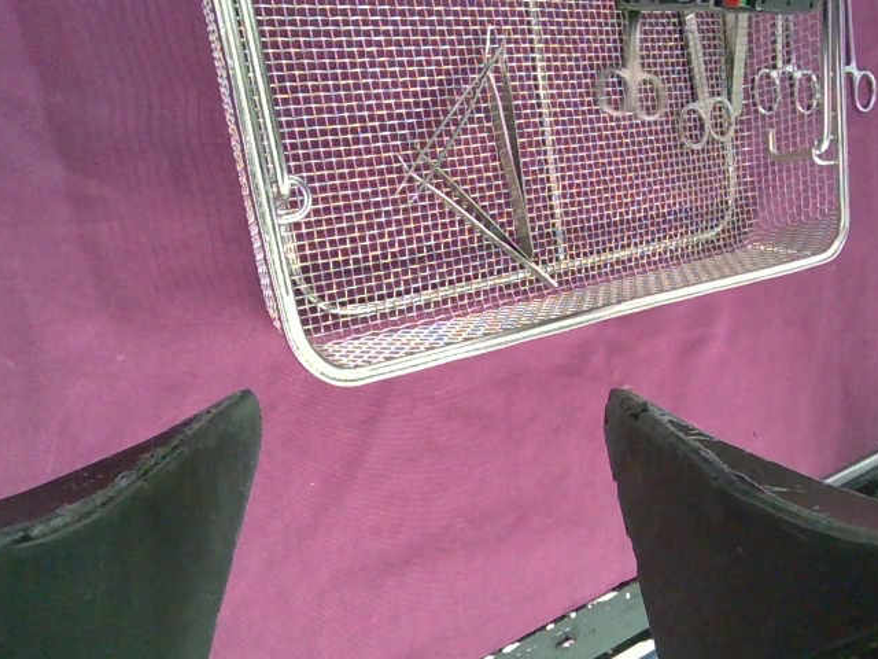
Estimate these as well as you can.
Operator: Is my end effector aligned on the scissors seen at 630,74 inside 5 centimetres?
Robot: No.
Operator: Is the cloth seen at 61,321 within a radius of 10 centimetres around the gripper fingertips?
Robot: No.
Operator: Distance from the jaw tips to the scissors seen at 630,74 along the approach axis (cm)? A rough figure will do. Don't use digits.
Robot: Twenty-six centimetres.
